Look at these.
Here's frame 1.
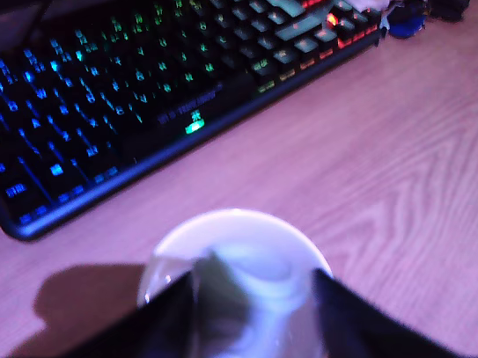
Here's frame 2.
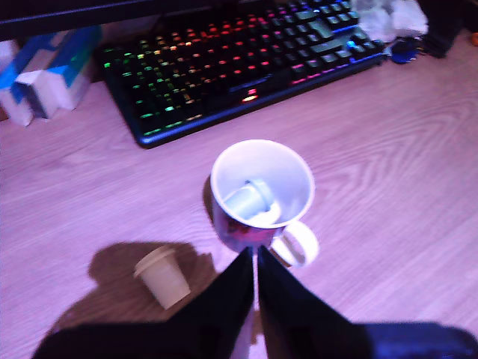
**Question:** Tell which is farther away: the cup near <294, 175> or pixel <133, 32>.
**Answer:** Pixel <133, 32>.

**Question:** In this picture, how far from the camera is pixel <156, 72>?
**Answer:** ~36.7 centimetres.

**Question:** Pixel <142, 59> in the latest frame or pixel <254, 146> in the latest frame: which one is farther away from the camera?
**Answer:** Pixel <142, 59> in the latest frame.

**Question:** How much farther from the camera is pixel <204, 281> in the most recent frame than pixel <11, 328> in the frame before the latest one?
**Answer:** 8.2 centimetres.

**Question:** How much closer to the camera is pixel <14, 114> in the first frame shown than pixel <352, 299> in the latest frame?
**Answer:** 5.4 centimetres.

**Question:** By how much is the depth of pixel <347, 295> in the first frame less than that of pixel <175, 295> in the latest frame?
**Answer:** 16.4 centimetres.

